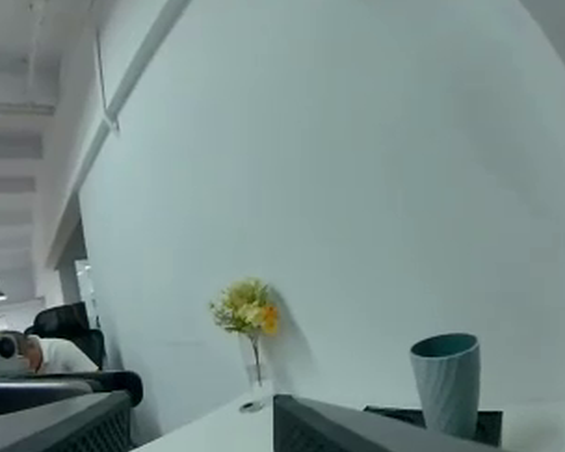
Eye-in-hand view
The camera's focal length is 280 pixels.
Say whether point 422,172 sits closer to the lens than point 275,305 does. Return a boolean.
true
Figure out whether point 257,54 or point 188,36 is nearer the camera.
point 257,54
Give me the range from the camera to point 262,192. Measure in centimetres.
about 72.8 cm
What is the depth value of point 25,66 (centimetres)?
about 180.2 cm
